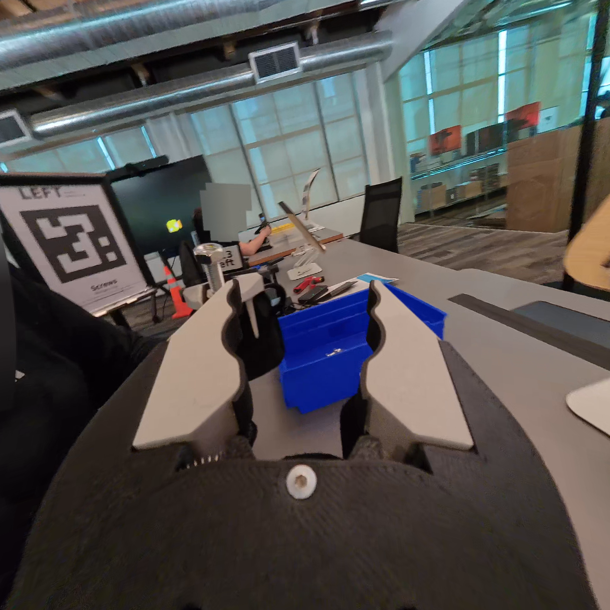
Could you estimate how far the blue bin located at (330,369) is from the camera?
40.4 cm
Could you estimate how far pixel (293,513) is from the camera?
4.5 cm
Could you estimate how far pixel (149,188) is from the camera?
327.6 cm
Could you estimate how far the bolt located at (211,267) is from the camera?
17.1 cm
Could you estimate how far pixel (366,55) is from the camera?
389.1 cm
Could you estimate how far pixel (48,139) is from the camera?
357.0 cm
